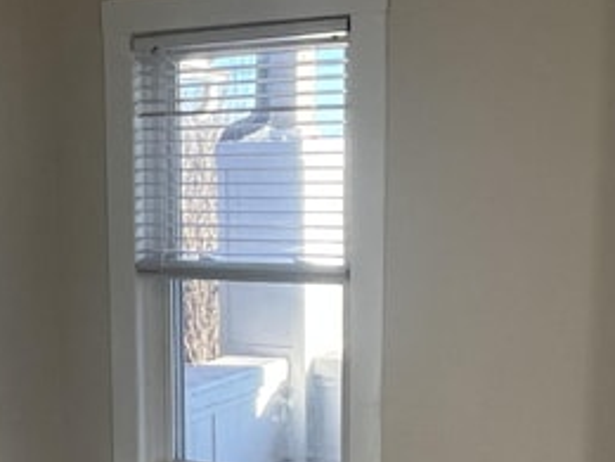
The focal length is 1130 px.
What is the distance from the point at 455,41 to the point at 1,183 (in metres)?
1.56

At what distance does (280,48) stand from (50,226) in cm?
106

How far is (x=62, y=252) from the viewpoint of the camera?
13.3ft

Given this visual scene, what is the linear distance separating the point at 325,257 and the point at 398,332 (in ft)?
1.14

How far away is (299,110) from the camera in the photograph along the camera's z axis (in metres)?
3.65

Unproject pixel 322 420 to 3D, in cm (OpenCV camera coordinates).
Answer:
(5, 63, 376)

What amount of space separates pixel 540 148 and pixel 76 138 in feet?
5.39

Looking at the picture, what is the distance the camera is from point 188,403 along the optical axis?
4.04 metres

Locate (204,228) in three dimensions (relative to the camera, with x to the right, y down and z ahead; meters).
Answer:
(-0.35, -0.01, 3.87)

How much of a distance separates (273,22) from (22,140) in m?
0.97

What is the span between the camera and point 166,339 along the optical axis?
4.00 meters

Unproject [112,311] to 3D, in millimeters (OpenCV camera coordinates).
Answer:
(-696, 286, 3980)

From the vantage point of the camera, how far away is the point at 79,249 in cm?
404

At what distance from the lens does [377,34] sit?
11.4 feet

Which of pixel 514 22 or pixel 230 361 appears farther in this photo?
pixel 230 361

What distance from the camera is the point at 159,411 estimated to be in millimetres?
4010

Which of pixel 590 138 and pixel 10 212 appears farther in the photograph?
pixel 10 212

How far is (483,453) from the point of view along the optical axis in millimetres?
3417

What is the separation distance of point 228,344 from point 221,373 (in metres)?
0.11

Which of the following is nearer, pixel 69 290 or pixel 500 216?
pixel 500 216

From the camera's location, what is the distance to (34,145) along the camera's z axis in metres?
3.94
